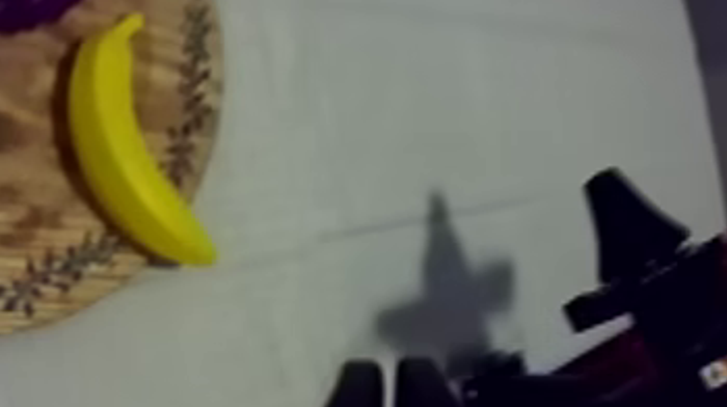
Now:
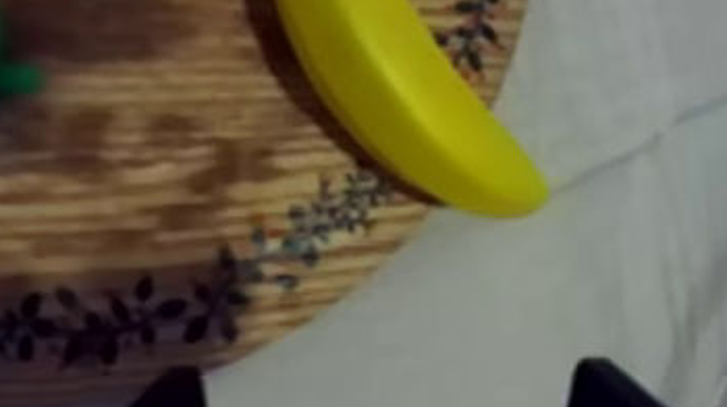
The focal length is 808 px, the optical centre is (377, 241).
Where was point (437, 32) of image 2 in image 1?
[157, 161]
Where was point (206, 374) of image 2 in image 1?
[13, 333]
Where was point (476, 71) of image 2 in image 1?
[179, 186]
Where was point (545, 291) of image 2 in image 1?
[222, 332]
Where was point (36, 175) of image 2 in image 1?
out of view
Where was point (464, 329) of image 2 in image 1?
[168, 345]
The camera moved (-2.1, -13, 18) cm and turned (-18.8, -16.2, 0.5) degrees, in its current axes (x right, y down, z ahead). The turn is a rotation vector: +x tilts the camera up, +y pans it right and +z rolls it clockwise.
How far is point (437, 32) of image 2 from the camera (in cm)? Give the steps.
Same point in image 1: (157, 161)
Lens distortion: small
Without the rotation = (157, 161) rotated by (18.8, 16.2, -0.5) degrees = (382, -118)
Disparity in y = -118 - 32 = -150 px
Pixels from centre = -118 - 241 = -359 px
Depth = (focal length * move down - pixels from centre * move ahead) / disparity = (808 * (-13) - (-359) * 18) / (-150) = (-10504 - (-6462)) / (-150) = -4042 / (-150) = 26.9 cm
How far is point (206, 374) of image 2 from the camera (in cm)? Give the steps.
Same point in image 1: (13, 333)
Lens distortion: too large to triangulate
Depth ≈ 25.9 cm
